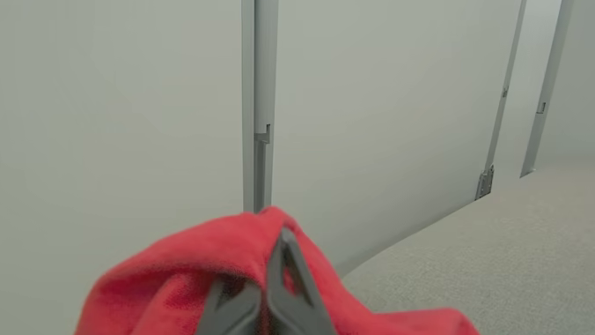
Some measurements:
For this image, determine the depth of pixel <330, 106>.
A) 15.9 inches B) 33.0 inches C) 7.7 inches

B)

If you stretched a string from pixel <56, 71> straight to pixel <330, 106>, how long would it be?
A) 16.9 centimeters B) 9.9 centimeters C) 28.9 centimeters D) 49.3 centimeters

D)

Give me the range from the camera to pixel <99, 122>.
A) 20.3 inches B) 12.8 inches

A)

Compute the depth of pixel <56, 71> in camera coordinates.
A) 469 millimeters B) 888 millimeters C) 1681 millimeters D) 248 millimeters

A)

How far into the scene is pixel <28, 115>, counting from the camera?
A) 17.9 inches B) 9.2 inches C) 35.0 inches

A)

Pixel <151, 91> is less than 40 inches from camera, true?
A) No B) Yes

B)

